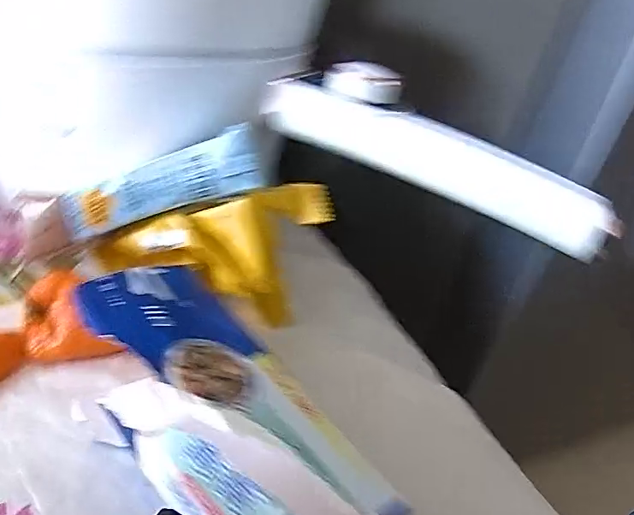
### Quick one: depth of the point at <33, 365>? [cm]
22.1

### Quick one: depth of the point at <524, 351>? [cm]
40.3

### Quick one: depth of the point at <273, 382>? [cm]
17.4

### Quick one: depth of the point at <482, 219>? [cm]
39.4

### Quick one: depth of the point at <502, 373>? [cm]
41.2

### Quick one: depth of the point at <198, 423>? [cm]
15.0

